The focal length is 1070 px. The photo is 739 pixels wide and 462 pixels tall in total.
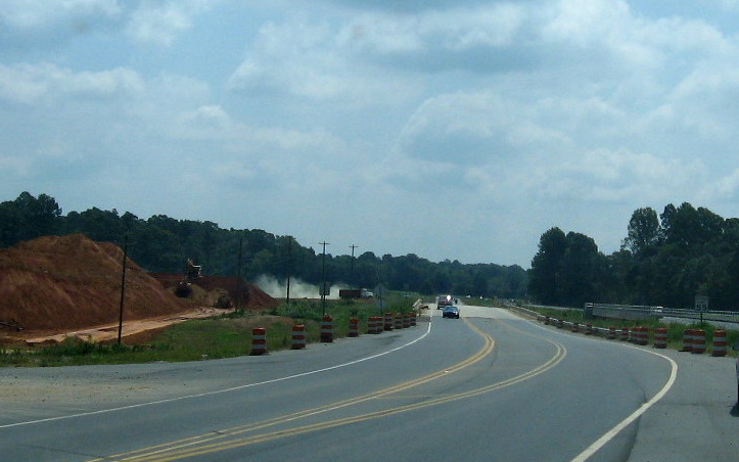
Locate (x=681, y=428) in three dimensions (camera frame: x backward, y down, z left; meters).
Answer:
(-14.91, 2.77, -4.37)

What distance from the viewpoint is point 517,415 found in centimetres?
1672

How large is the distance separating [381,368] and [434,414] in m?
12.0

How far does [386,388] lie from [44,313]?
45356mm

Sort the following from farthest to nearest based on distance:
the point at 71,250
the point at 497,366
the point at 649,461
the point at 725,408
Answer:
the point at 71,250 → the point at 497,366 → the point at 725,408 → the point at 649,461

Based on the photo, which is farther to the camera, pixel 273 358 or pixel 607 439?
pixel 273 358

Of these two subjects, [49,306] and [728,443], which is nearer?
[728,443]

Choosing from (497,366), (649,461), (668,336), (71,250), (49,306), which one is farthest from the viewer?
(71,250)

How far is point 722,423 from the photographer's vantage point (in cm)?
1542

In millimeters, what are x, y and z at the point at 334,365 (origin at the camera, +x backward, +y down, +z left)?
(-29954, 3775, 974)

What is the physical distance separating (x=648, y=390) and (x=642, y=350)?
2129cm

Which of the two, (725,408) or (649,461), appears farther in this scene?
(725,408)

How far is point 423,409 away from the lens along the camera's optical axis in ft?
57.6

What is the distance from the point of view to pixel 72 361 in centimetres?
3124

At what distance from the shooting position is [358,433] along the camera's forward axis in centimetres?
1419

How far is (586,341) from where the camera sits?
5114cm

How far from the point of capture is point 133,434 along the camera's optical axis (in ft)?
45.5

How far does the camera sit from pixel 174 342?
151 ft

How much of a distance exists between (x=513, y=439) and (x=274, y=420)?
12.4 ft

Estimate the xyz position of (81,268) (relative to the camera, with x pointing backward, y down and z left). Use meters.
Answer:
(-74.24, 2.60, 19.99)

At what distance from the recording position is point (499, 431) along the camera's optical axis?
14.6 meters

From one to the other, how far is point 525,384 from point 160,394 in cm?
797

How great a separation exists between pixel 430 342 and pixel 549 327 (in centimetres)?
3301
